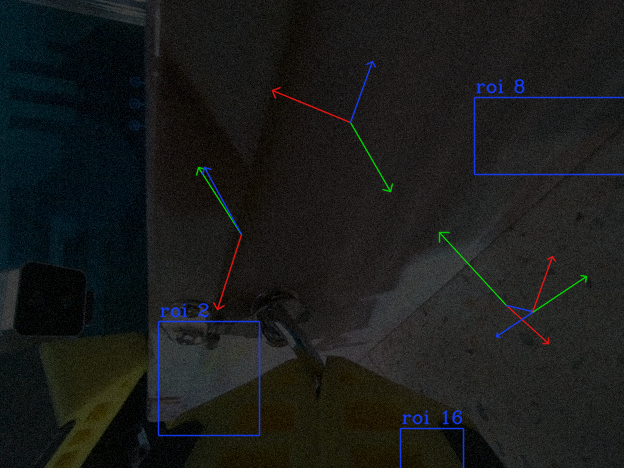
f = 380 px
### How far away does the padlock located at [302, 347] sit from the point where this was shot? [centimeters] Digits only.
8.5

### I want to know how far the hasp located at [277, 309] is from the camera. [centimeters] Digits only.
8.9

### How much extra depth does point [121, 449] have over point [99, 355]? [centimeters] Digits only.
5.5

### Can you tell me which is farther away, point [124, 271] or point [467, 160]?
point [124, 271]

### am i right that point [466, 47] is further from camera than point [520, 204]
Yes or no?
No

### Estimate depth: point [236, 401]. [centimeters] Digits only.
7.1

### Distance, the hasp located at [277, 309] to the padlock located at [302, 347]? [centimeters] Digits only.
1.1

